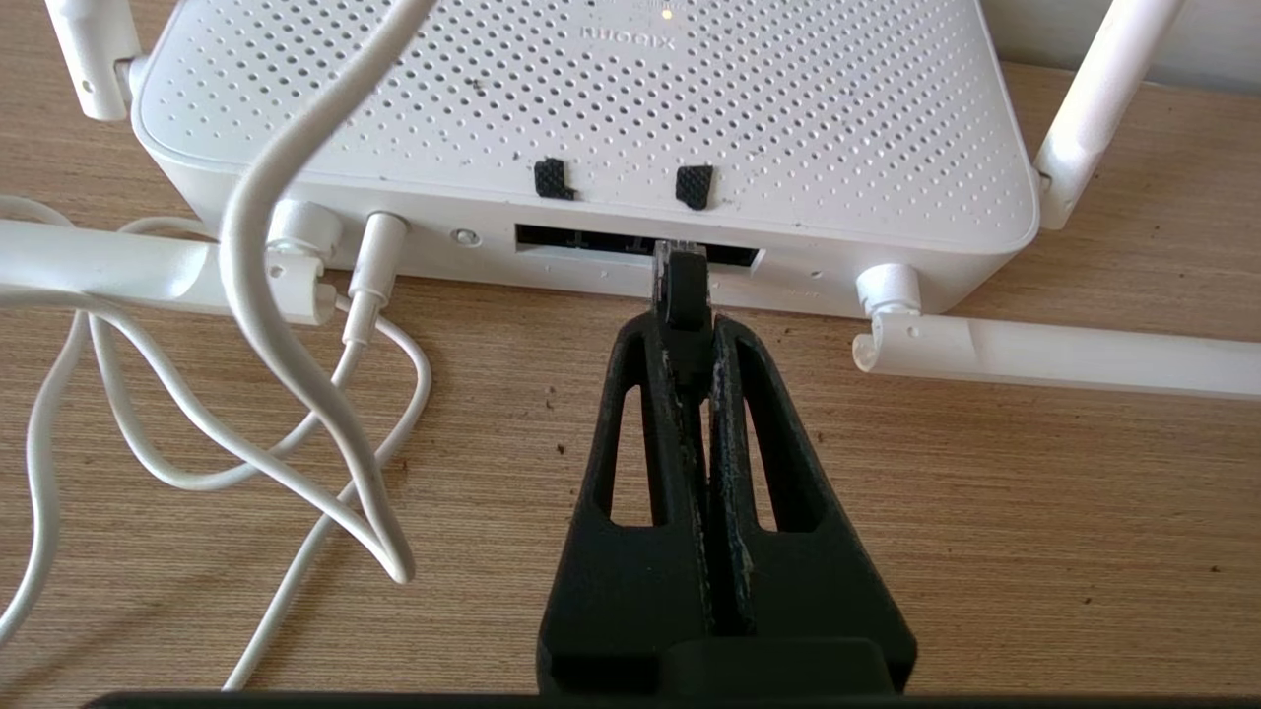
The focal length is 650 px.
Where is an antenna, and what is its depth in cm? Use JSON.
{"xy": [1114, 42], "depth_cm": 13.0}
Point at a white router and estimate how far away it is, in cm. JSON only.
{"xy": [785, 131], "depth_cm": 14.7}
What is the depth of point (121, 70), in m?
0.15
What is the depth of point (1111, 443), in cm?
16.4
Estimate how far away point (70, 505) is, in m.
0.13
